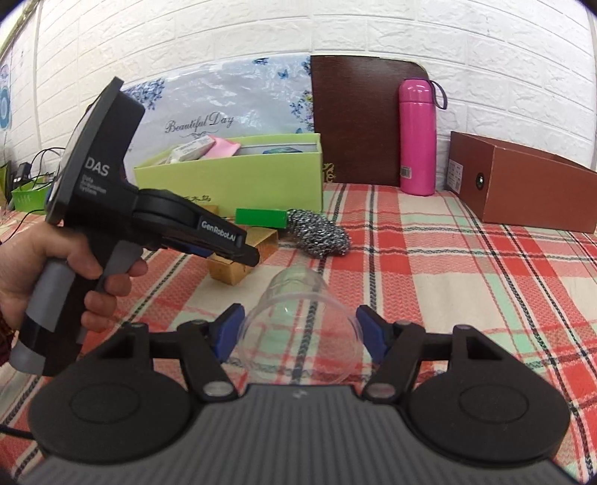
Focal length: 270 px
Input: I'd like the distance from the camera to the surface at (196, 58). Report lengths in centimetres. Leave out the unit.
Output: 46.6
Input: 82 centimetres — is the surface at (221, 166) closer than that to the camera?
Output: Yes
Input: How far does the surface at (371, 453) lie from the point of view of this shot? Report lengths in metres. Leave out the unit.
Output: 0.037
